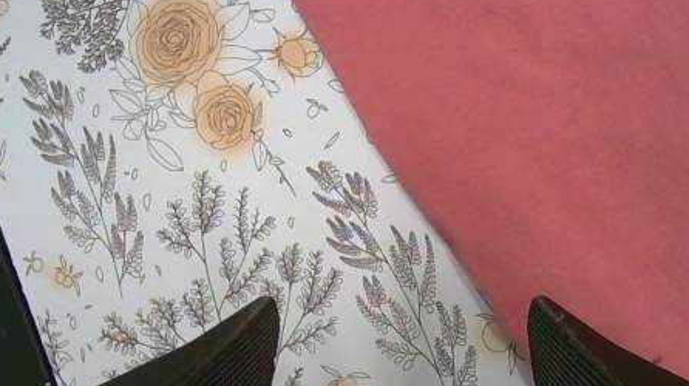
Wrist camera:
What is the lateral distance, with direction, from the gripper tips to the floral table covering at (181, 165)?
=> left 9.2 centimeters
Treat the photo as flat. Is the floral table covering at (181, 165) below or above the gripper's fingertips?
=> above
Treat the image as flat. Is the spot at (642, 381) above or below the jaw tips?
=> below
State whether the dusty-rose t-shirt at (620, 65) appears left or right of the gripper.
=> right
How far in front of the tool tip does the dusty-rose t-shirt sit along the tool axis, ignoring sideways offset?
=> around 10.7 centimeters
